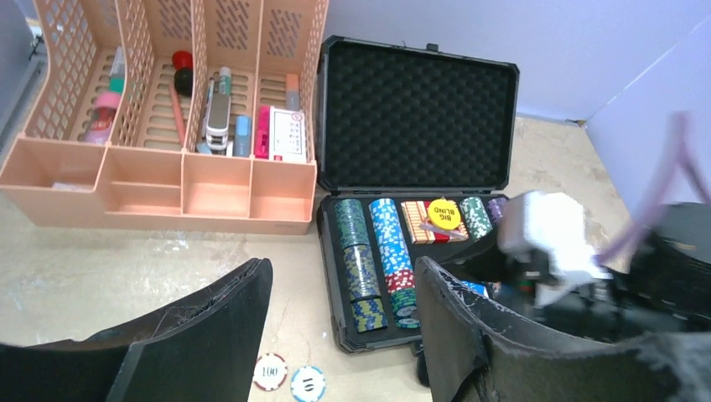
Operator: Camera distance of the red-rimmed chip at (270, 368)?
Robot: 16.6 inches
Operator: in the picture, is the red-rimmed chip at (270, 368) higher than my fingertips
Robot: no
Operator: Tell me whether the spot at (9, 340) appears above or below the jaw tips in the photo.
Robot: below
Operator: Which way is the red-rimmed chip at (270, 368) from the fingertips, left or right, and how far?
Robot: 3.9 inches left
